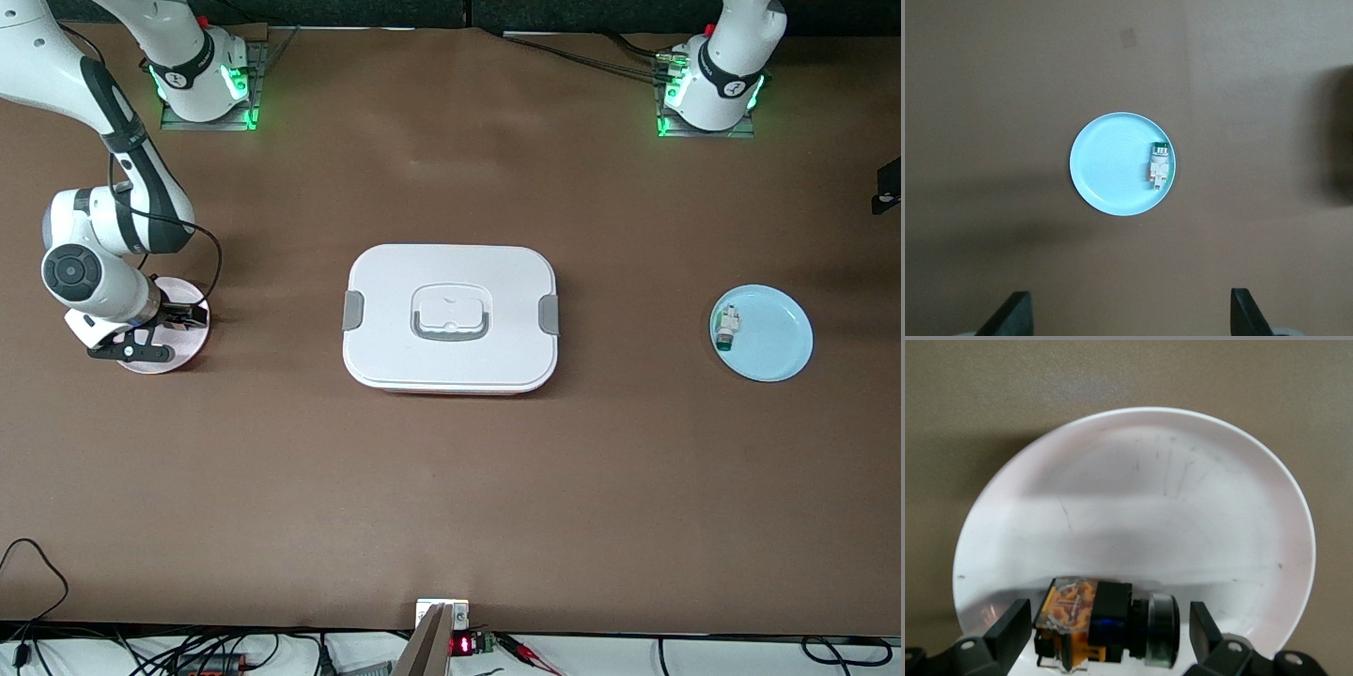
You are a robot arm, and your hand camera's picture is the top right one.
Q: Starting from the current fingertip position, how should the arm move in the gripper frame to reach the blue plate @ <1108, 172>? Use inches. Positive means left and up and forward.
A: (+2.8, +0.8, +17.3)
